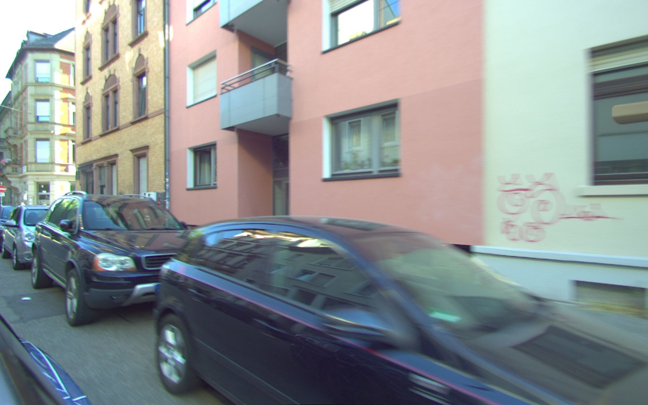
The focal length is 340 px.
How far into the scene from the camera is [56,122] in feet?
99.1

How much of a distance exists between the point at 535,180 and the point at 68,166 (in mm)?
36829

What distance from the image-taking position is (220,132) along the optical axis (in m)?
10.00

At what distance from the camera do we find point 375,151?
7.18m

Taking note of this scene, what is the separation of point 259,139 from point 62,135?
30.0 metres

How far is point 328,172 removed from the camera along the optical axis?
7.38m

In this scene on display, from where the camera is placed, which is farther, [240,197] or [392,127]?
[240,197]

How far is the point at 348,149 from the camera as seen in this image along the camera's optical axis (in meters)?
7.69

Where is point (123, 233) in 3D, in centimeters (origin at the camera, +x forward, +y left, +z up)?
(480, 279, -45)

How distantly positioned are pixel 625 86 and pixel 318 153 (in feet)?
16.4

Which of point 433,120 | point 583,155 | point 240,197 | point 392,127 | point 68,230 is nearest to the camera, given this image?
point 583,155

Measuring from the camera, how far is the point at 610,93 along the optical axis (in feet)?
14.3

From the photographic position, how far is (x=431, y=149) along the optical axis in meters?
5.76

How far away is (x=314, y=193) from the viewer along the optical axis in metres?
7.49

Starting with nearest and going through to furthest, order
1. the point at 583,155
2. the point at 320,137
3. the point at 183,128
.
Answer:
the point at 583,155 → the point at 320,137 → the point at 183,128

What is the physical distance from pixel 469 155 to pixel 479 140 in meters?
0.26

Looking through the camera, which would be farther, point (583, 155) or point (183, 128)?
point (183, 128)

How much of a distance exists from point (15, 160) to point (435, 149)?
4579 centimetres

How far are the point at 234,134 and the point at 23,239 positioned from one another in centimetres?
544

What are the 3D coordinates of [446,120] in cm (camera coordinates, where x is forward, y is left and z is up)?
(552, -209, 129)

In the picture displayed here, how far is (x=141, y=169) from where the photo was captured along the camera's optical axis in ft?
47.4

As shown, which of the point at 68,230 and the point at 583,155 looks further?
the point at 68,230

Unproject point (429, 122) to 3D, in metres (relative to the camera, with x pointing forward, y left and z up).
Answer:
(5.74, -1.88, 1.31)
